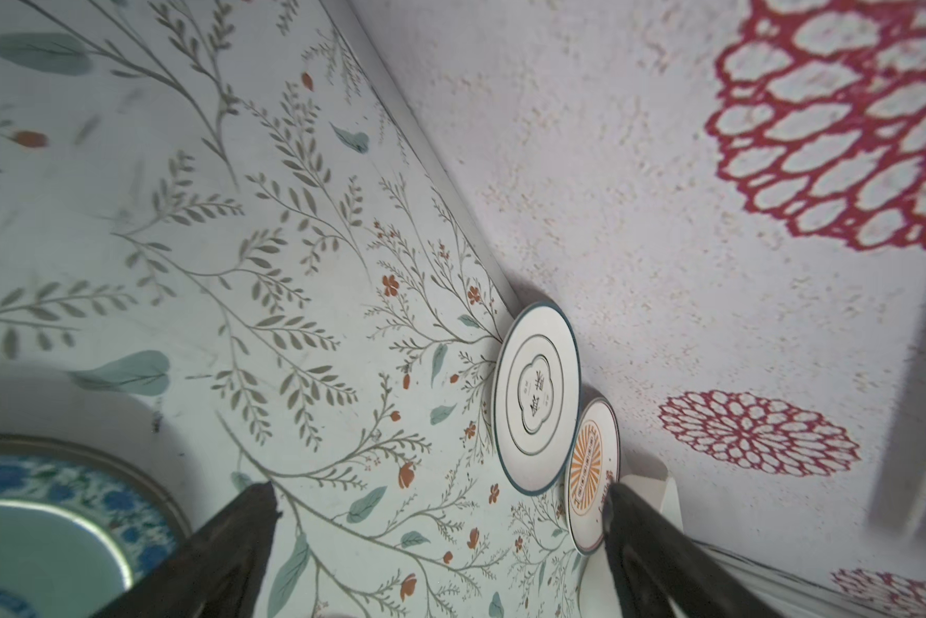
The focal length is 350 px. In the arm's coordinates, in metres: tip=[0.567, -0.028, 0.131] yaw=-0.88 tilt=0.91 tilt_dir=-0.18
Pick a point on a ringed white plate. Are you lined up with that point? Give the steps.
Ringed white plate: at (538, 372)
Going straight down, the gripper lands at: (262, 419)
Gap right in the picture ≈ 0.278 m
Gap up in the picture ≈ 0.000 m
Picture right, in the arm's axes = (cos(yaw), sin(yaw)) = (cos(-0.88), sin(-0.88)) = (0.637, -0.771)
Picture up, in the arm's axes = (-sin(yaw), cos(yaw)) = (0.771, 0.637)
Move = gap right × picture right + gap up × picture up = 0.278 × (0.637, -0.771) + 0.000 × (0.771, 0.637) = (0.177, -0.214) m
Goal = tip + move = (0.567, -0.028) + (0.177, -0.214) = (0.744, -0.242) m
Length of the move = √(0.177² + (-0.214)²) = 0.278 m
Lined up (within 0.02 m)? 0.278 ≥ 0.02, so no
